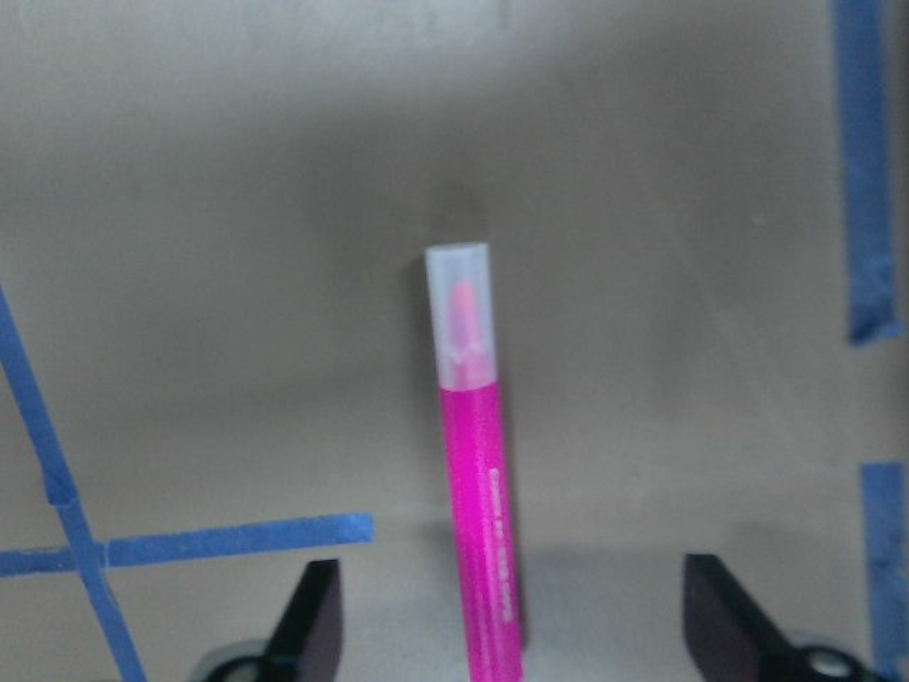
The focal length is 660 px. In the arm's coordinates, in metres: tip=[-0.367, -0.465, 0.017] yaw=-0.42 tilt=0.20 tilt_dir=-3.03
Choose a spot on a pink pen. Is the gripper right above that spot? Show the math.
Pink pen: at (459, 266)
Spot straight below the gripper: (519, 522)
Gap right in the image ≈ -0.014 m
Gap up in the image ≈ 0.074 m
Image right, in the arm's axes = (cos(yaw), sin(yaw)) = (cos(-0.42), sin(-0.42)) = (0.913, -0.408)
Image up, in the arm's axes = (-sin(yaw), cos(yaw)) = (0.408, 0.913)
Move = gap right × image right + gap up × image up = -0.014 × (0.913, -0.408) + 0.074 × (0.408, 0.913) = (0.017, 0.073) m
Target = tip + move = (-0.367, -0.465) + (0.017, 0.073) = (-0.350, -0.392) m
Length of the move = √(0.017² + 0.073²) = 0.075 m
Lined up (within 0.02 m)? 0.075 ≥ 0.02, so no
